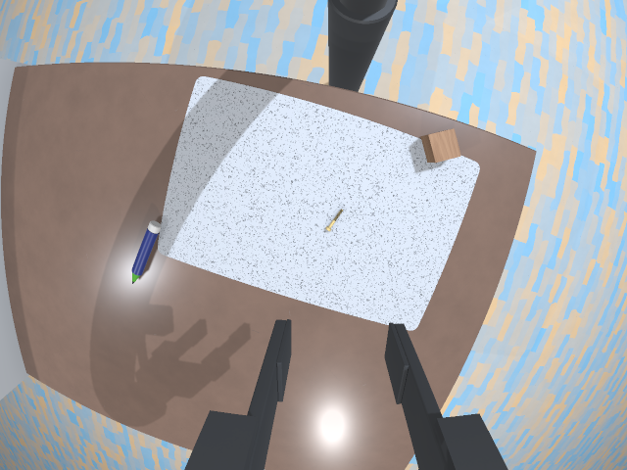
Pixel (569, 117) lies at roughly 91 centimeters from the camera.
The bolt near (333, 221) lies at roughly 42 centimeters from the camera.
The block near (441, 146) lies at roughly 36 centimeters from the camera.
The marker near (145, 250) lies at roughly 43 centimeters from the camera.
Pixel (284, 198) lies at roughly 42 centimeters from the camera.
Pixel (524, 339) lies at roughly 112 centimeters from the camera.
